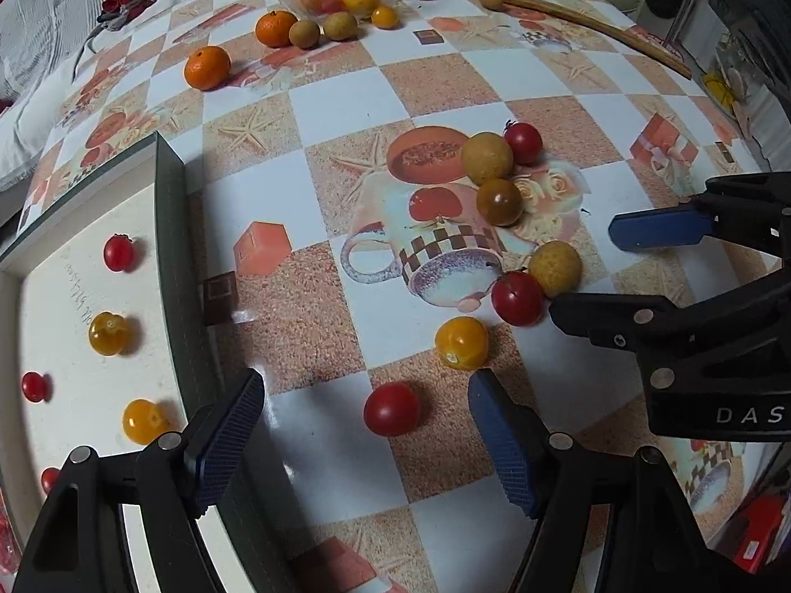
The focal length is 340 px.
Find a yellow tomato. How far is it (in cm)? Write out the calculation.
Pixel: (460, 340)
Edge pixels: (461, 316), (461, 369)
Apparent span = 369 - 316 = 53 px
Physical span ~ 2.0 cm
Distance from the camera = focal length * physical span / apparent span = 340 * 2.0 / 53 = 12.8 cm
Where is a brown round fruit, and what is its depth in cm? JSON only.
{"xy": [488, 157], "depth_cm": 14.4}
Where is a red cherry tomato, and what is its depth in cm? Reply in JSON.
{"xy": [390, 412], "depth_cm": 11.6}
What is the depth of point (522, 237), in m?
0.153
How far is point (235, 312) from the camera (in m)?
0.153
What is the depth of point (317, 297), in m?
0.152
